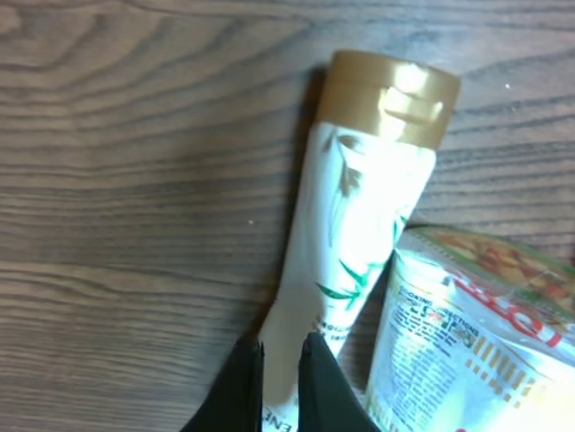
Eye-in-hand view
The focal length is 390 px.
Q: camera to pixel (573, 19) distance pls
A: approximately 16.6 cm
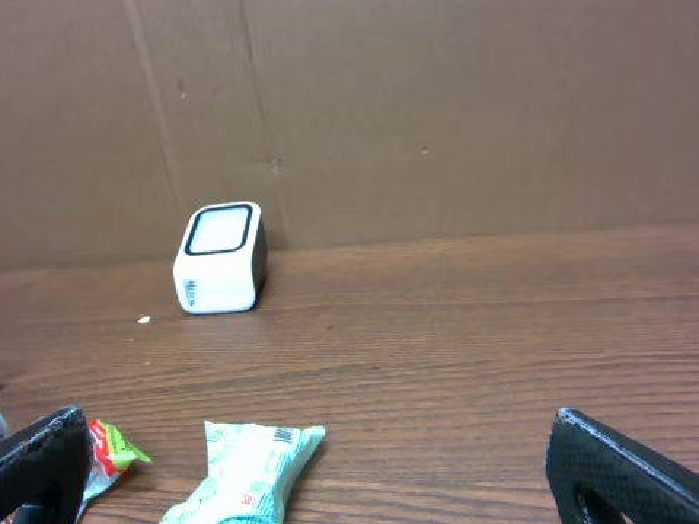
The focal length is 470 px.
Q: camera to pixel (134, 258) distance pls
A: approximately 69.5 cm
